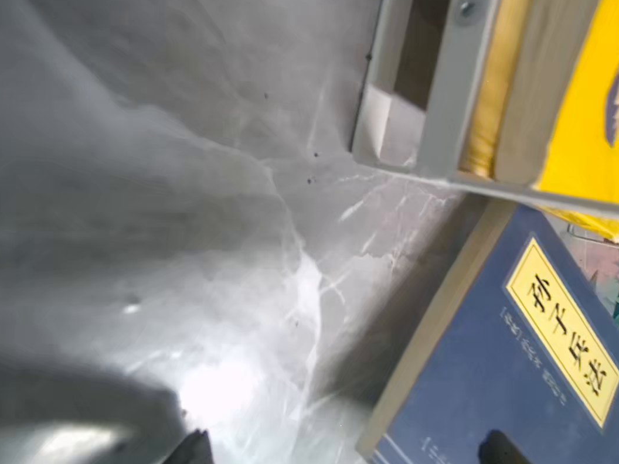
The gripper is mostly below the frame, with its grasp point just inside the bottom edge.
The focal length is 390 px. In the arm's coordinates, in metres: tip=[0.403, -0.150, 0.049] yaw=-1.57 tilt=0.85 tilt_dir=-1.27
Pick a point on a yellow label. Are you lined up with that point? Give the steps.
Yellow label: at (538, 290)
Spot straight below the gripper: (278, 394)
Error right in the image ≈ 0.104 m
Error up in the image ≈ 0.009 m
Image right, in the arm's axes = (cos(yaw), sin(yaw)) = (cos(-1.57), sin(-1.57)) = (0.001, -1.000)
Image up, in the arm's axes = (-sin(yaw), cos(yaw)) = (1.000, 0.001)
Move = error right × image right + error up × image up = 0.104 × (0.001, -1.000) + 0.009 × (1.000, 0.001) = (0.009, -0.104) m
Goal = tip + move = (0.403, -0.150) + (0.009, -0.104) = (0.412, -0.254) m
Distance to move = √(0.009² + (-0.104)²) = 0.104 m
Lined up (within 0.02 m)? 0.104 ≥ 0.02, so no
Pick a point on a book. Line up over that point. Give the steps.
Book: at (519, 361)
Spot straight below the gripper: (278, 394)
Error right in the image ≈ 0.086 m
Error up in the image ≈ -0.013 m, ignoring height (the point only appears above the landing spot because of the viewpoint)
Image right, in the arm's axes = (cos(yaw), sin(yaw)) = (cos(-1.57), sin(-1.57)) = (0.001, -1.000)
Image up, in the arm's axes = (-sin(yaw), cos(yaw)) = (1.000, 0.001)
Move = error right × image right + error up × image up = 0.086 × (0.001, -1.000) + (-0.013) × (1.000, 0.001) = (-0.013, -0.086) m
Goal = tip + move = (0.403, -0.150) + (-0.013, -0.086) = (0.390, -0.236) m
Distance to move = √((-0.013)² + (-0.086)²) = 0.087 m
Lined up already (within 0.02 m)? 0.087 ≥ 0.02, so no
